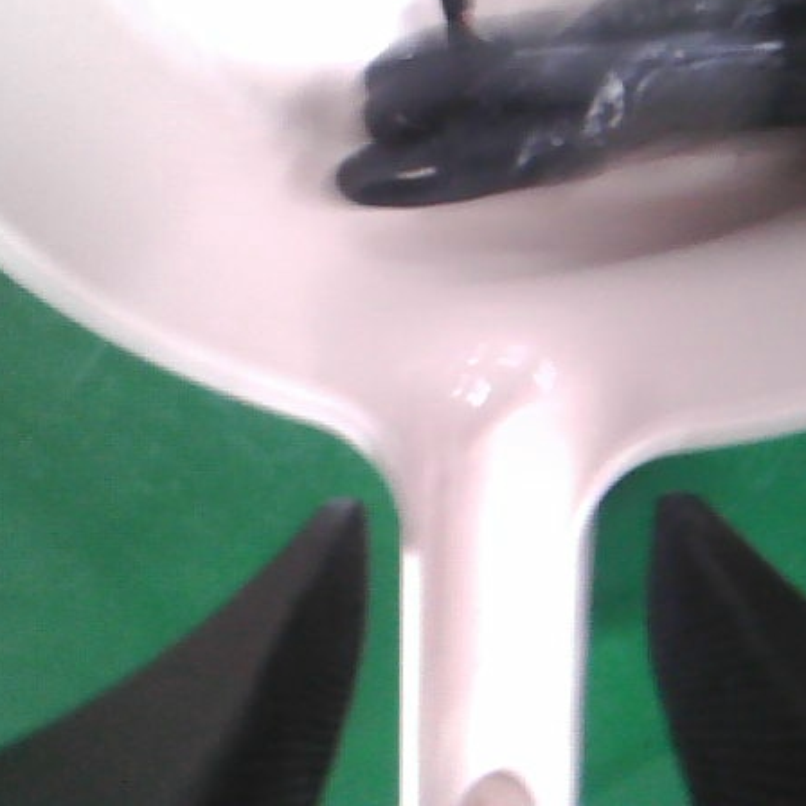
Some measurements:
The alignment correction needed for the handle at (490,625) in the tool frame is 0.003 m to the left and 0.007 m down.
